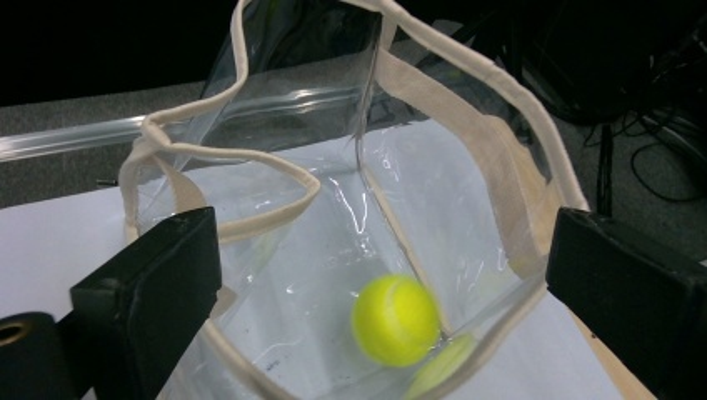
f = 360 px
With respect to the picture, does the yellow-green tennis ball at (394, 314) head down or up to reach the bag at (369, 154)?
[A] down [B] up
[B] up
Is the yellow-green tennis ball under 10cm wide?
[A] Yes [B] No
[A] Yes
